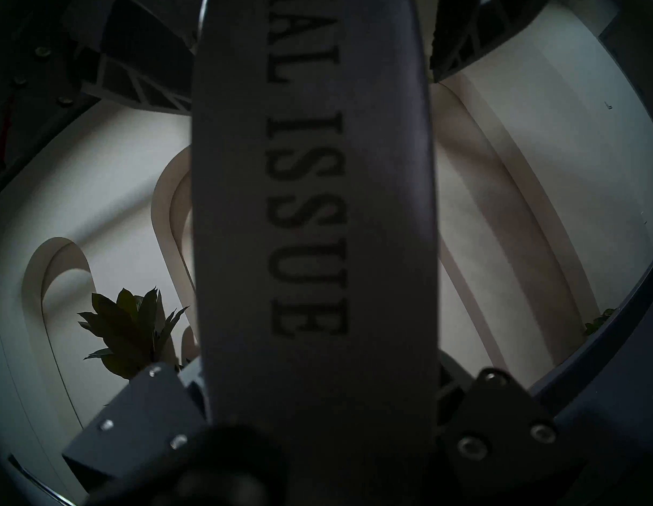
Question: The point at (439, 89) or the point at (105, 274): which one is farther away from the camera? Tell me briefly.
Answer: The point at (439, 89), I'd say.

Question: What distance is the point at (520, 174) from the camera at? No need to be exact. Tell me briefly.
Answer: The point at (520, 174) sits about 5 feet away.

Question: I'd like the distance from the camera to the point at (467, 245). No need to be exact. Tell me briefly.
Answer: About 5 feet.

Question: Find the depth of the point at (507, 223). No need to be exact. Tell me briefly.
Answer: 5 feet, roughly.

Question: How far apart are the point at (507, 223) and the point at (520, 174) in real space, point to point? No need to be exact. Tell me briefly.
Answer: Estimated: 1 foot.

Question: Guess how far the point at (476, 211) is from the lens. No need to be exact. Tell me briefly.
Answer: Its depth is about 5 feet.

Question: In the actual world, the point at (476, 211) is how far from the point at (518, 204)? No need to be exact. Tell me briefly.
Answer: Close to 1 foot.

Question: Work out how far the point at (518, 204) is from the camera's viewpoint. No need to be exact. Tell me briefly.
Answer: Close to 5 feet.

